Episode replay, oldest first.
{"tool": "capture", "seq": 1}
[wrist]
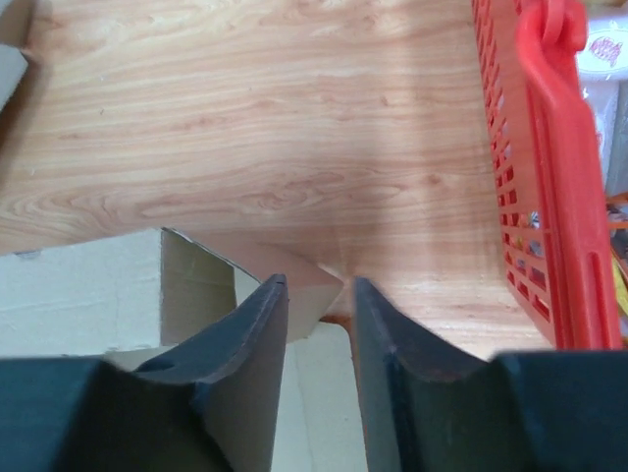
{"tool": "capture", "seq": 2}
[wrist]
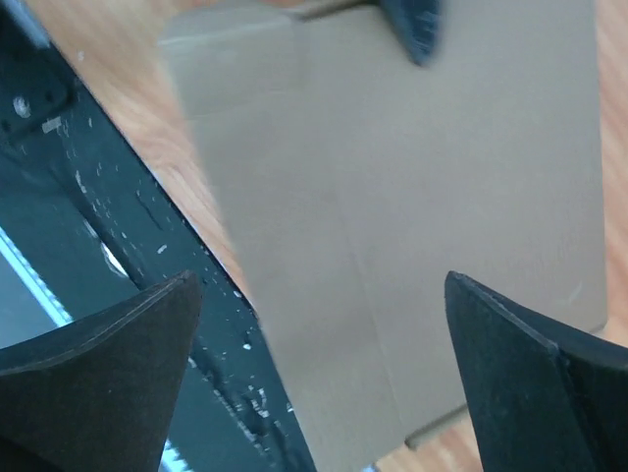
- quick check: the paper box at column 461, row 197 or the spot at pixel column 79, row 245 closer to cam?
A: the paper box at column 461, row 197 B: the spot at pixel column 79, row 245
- A: the paper box at column 461, row 197
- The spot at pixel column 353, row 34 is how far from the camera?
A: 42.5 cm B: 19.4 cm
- B: 19.4 cm
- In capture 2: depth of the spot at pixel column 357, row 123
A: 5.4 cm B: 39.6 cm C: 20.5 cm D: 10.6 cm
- C: 20.5 cm
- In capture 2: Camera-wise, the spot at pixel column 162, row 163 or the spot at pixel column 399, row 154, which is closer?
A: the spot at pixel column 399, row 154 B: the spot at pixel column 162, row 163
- A: the spot at pixel column 399, row 154
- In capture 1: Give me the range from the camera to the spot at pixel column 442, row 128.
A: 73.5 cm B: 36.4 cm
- B: 36.4 cm
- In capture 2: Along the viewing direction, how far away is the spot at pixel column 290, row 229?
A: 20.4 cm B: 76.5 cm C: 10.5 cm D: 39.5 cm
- A: 20.4 cm
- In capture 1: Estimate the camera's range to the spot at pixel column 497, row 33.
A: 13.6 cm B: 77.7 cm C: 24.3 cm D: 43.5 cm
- C: 24.3 cm
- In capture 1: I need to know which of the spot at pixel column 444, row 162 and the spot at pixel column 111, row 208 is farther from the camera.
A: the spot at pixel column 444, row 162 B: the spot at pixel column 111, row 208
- B: the spot at pixel column 111, row 208
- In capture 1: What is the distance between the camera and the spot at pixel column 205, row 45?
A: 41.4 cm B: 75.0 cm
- A: 41.4 cm
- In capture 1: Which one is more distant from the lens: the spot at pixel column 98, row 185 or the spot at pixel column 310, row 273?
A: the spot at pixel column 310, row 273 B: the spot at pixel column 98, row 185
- B: the spot at pixel column 98, row 185
